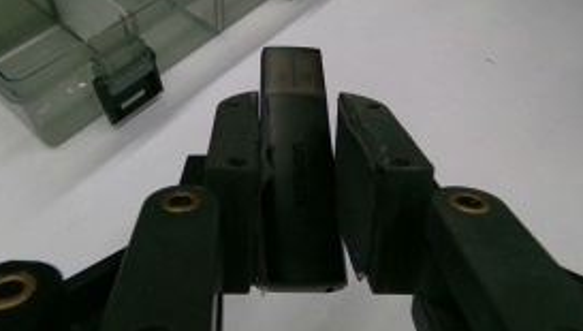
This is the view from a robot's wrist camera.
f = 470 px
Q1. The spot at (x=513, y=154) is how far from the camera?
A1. Roughly 7.9in from the viewpoint.

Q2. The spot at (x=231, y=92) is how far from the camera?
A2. Roughly 8.1in from the viewpoint.

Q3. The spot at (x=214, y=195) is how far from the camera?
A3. Roughly 2.9in from the viewpoint.

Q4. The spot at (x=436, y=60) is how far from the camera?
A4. Roughly 9.0in from the viewpoint.

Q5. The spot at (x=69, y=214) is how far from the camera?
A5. Roughly 6.6in from the viewpoint.

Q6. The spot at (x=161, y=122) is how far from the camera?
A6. Roughly 7.6in from the viewpoint.

